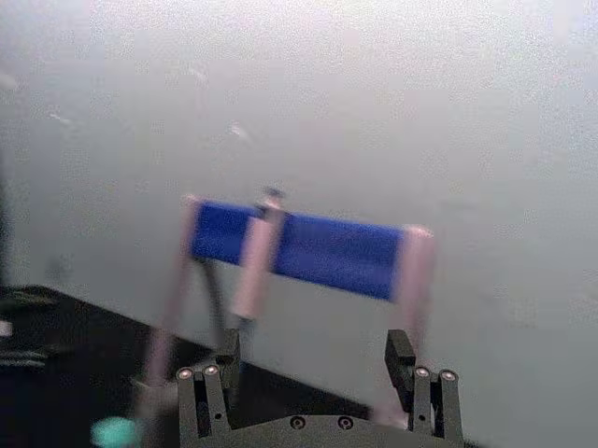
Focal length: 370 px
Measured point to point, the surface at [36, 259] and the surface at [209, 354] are 53 centimeters apart.
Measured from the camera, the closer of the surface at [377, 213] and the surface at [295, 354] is the surface at [377, 213].
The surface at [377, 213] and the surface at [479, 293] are 15 centimeters apart.
